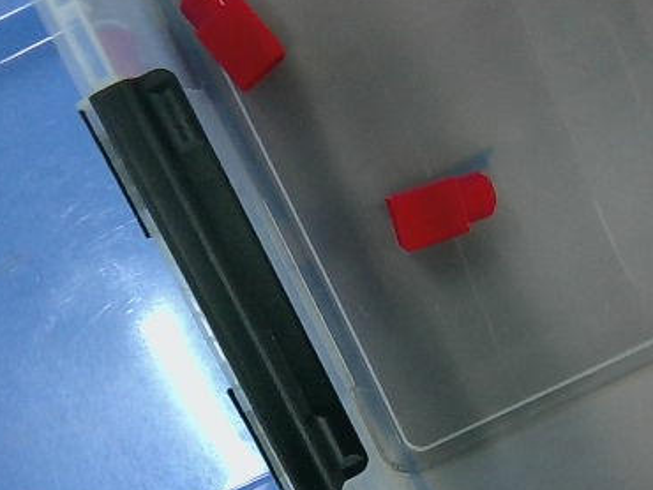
When you look at this photo, can you tell me which of the two, the spot at (216,205) or the spot at (479,372), is positioned farther away from the camera that took it? spot at (479,372)
Which is the far one, the spot at (350,460) or the spot at (364,89)? spot at (364,89)
How much larger is the depth of the spot at (75,349) than that of the spot at (336,459), in cm? Number only. 16.1
